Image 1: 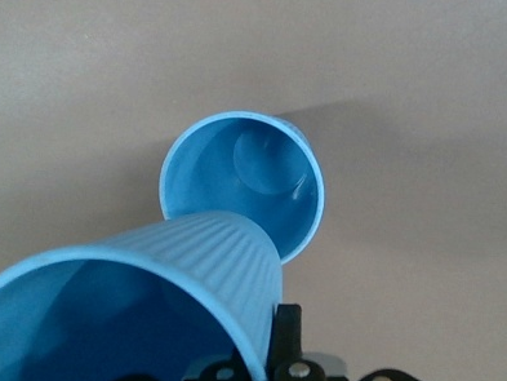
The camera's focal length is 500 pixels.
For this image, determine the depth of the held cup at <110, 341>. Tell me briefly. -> Approximately 19.8cm.
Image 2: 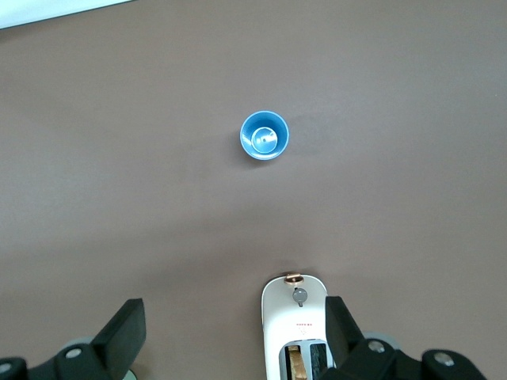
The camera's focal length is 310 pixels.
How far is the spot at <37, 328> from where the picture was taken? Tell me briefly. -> Approximately 68.4cm.
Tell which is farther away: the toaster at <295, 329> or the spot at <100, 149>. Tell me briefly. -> The spot at <100, 149> lies farther out.
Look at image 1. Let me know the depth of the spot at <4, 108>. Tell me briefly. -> The depth is 38.3cm.
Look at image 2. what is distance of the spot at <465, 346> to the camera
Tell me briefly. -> The spot at <465, 346> sits about 64.9cm away.
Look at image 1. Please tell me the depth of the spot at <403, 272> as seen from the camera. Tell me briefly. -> 35.5cm or so.
